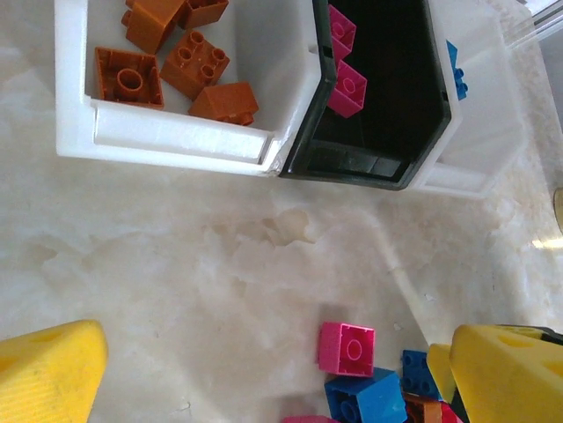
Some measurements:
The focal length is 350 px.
Using depth, how far is the surface at (297, 210) from the pink brick near (346, 348)? 4.0 inches
Is it the white tray near (493, 115) or the pink brick near (346, 348) that's farther from the camera? the white tray
Kindly provide the distance between the black tray near (387, 97) and the surface at (477, 313). 9.2 inches
How far from the white tray near (493, 115) is the surface at (230, 113)? 10.7 inches
The surface at (477, 313) vs the black tray near (387, 97), which is nearer the lens? the black tray near (387, 97)
What distance separates the surface at (420, 131) from the surface at (276, 212)? 5.0 inches
